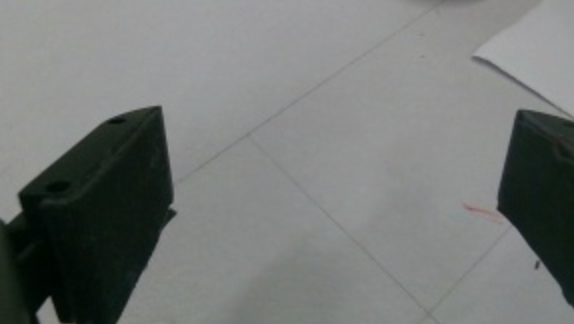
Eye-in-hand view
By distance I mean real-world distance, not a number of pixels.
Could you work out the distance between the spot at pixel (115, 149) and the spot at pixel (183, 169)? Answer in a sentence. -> The estimated distance from the spot at pixel (183, 169) to the spot at pixel (115, 149) is 85 mm.
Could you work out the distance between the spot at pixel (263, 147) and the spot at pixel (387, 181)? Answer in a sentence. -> The estimated distance from the spot at pixel (387, 181) to the spot at pixel (263, 147) is 49 mm.
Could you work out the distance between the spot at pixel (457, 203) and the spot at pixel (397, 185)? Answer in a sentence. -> The estimated distance from the spot at pixel (397, 185) to the spot at pixel (457, 203) is 22 mm.
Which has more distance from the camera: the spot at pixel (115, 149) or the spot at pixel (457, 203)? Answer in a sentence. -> Of the two, the spot at pixel (457, 203) and the spot at pixel (115, 149), the farther is the spot at pixel (457, 203).
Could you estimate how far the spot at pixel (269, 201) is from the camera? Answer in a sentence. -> From where the picture was taken, the spot at pixel (269, 201) is about 155 mm away.
